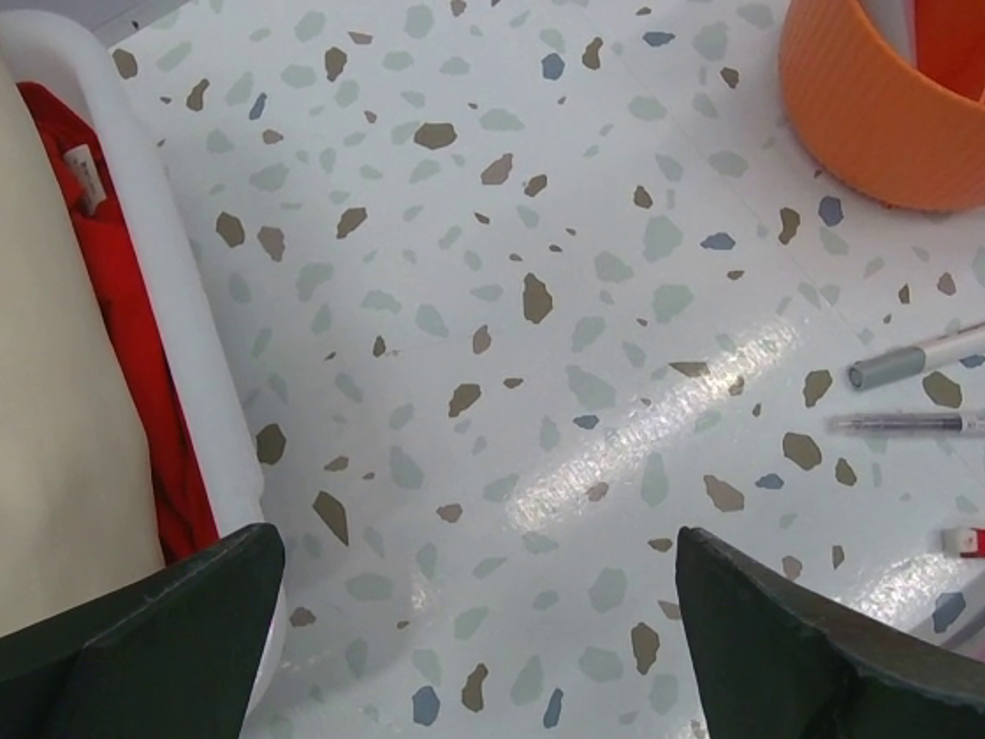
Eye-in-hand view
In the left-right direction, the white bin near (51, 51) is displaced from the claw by 15.6cm to the left.
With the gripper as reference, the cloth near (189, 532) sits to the left.
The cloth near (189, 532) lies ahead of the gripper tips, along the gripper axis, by 5.2cm.
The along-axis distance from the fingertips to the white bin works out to 18.2cm.
